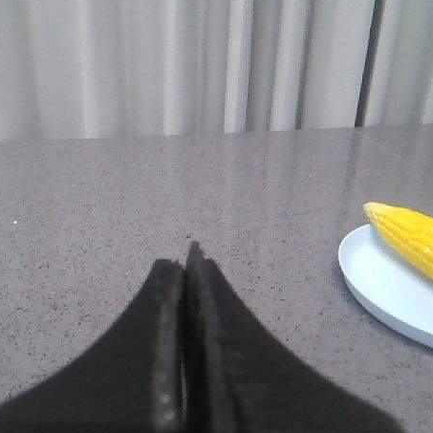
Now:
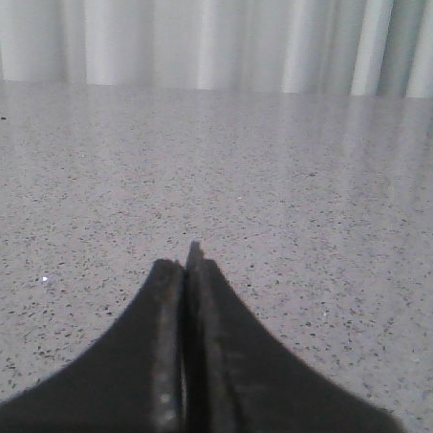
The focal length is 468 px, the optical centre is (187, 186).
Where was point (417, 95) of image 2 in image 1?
[278, 128]
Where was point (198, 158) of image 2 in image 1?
[86, 227]
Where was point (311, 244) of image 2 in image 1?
hidden
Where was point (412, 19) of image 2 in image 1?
[268, 64]
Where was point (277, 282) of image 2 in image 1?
hidden
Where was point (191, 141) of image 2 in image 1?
[80, 207]
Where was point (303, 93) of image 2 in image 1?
[183, 132]
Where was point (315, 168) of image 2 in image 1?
[189, 227]
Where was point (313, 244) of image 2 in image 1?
hidden
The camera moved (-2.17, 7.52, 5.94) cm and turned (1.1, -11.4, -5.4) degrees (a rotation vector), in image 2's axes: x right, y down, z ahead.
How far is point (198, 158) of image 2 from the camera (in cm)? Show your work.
Match in image 1: (86, 227)
Lens distortion: small
With the camera's turn undone = (86, 227) rotated by (-1.1, 11.4, 5.4) degrees = (177, 230)
Shift in y = 230 - 158 = 72 px
Pixels from centre = 230 - 186 = 44 px
Depth = (focal length * move down - pixels from centre * move ahead) / shift = (468 * 7.52 - 44 * 5.94) / 72 = (3519.36 - 261.36) / 72 = 3258 / 72 = 45.2 cm
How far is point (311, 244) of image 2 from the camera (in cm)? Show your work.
Match in image 1: hidden, so can't triangulate
Estimated depth ≈ 30.6 cm
